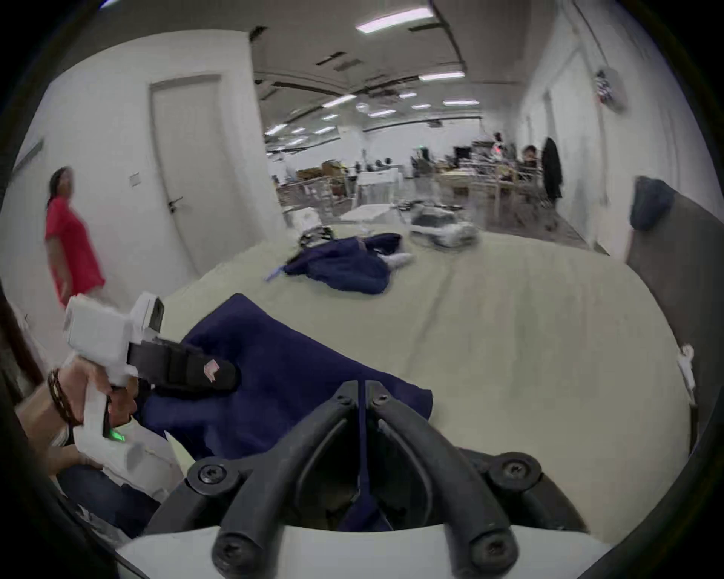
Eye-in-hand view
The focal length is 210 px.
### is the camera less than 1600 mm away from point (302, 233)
Yes.

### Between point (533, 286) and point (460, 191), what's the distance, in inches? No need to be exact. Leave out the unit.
172

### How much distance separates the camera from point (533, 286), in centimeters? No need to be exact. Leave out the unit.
48

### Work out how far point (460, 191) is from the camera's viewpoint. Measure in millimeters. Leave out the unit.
3967

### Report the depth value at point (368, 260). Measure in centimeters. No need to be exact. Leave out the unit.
63

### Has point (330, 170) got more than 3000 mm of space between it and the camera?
Yes.

